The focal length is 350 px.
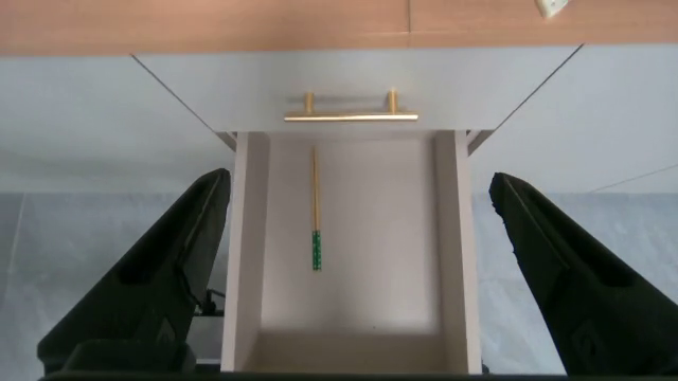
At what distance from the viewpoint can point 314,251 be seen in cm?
63.8

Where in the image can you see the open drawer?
[456, 264]

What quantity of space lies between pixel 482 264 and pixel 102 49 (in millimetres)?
937

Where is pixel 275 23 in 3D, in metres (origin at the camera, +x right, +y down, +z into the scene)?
(-0.047, -0.128, 0.268)

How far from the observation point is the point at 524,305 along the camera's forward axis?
917mm

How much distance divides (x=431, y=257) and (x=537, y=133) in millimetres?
271

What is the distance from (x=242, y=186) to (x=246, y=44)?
1.034ft

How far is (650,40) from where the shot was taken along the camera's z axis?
0.26 m

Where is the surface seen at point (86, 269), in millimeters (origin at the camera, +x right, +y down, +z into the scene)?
(-757, 247, 1037)

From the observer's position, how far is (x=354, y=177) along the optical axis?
0.66m

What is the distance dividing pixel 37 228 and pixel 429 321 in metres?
1.19

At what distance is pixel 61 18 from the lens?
0.28 m

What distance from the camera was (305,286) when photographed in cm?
62.8

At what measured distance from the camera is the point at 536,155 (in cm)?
56.0

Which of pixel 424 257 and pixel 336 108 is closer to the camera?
pixel 336 108

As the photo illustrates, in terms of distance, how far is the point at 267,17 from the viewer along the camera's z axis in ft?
0.89

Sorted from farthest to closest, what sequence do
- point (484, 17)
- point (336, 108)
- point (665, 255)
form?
1. point (665, 255)
2. point (336, 108)
3. point (484, 17)

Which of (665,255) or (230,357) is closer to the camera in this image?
(230,357)
